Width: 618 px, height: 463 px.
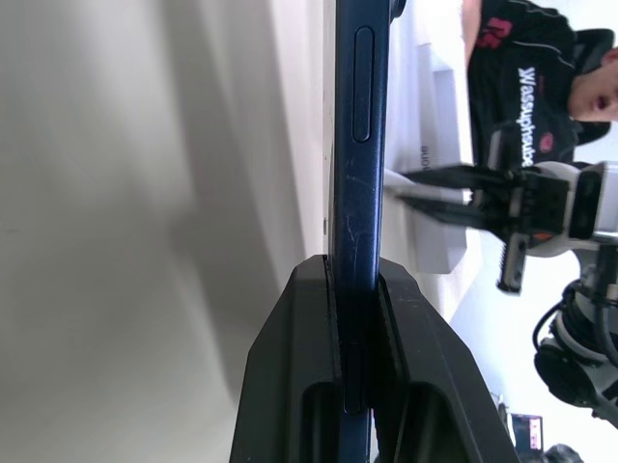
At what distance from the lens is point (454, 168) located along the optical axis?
26.2 cm

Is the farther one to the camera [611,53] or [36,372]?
[611,53]

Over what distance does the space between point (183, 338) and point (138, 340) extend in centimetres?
1.6

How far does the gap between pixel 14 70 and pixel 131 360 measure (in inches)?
2.92

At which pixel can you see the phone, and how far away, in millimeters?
(355, 193), 75 millimeters

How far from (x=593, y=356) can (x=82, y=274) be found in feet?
1.350

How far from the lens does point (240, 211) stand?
0.141 meters

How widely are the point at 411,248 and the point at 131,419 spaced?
25.7 cm

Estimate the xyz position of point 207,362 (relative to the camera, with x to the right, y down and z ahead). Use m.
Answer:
(-0.034, 0.043, 0.125)

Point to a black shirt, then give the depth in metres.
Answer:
(521,57), 0.915 metres

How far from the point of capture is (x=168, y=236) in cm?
11.3

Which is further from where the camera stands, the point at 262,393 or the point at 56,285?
the point at 56,285

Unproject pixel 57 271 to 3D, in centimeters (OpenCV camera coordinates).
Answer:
(-5.8, 0.9, 8.6)

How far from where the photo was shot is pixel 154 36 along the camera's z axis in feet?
0.360

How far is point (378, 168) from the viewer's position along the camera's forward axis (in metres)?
0.075

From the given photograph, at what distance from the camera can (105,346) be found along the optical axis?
9.5 centimetres

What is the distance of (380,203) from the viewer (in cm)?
7.6

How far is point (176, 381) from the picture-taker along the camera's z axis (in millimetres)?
114

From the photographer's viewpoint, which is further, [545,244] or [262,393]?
[545,244]
